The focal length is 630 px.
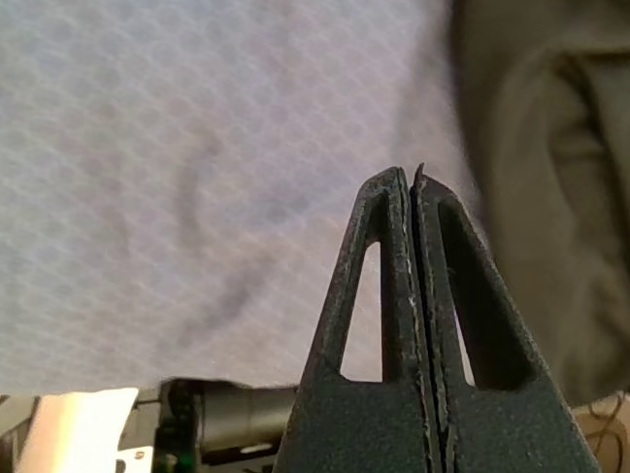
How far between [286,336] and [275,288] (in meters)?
0.031

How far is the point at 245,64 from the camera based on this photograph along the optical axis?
178 mm

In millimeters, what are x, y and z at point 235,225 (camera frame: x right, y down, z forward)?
(-25, -3, 204)

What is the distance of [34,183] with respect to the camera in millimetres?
176

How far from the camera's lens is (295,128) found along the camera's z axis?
0.636 feet

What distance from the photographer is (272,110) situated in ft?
0.617

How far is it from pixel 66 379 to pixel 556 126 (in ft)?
0.668

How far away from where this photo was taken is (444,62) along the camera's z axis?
0.664 feet

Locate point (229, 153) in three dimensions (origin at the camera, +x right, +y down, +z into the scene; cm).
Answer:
(-2.5, -2.5, 19.0)

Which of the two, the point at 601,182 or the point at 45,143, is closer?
the point at 45,143

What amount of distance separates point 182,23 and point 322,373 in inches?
4.58

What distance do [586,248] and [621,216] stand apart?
0.066 ft

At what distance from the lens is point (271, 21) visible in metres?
0.176

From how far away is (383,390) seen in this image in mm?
81

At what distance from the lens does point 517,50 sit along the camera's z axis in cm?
18.9

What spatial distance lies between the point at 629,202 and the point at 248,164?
15.4cm

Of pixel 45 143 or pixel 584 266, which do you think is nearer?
pixel 45 143

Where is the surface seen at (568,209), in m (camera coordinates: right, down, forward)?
(0.102, -0.011, 0.249)

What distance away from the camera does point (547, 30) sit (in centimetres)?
18.7

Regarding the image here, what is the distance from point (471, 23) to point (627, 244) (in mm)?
134

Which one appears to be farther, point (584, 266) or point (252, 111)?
point (584, 266)
